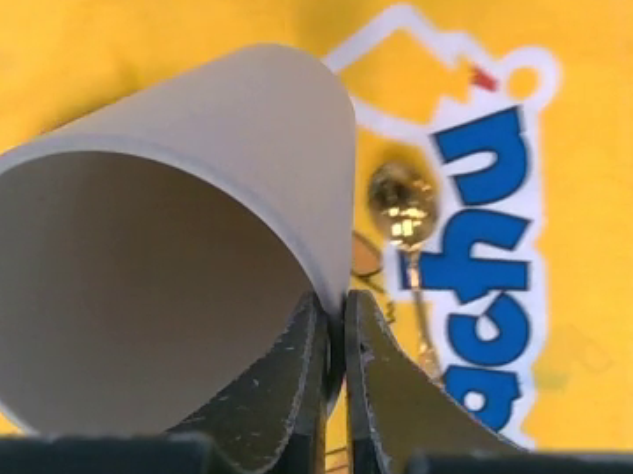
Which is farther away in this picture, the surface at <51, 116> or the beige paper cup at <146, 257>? surface at <51, 116>
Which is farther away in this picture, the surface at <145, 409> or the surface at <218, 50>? surface at <218, 50>
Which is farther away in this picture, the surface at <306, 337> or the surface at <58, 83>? surface at <58, 83>
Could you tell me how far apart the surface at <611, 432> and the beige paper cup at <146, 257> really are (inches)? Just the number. 11.3
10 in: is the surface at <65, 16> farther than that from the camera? yes
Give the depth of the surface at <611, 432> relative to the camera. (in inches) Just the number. 14.7
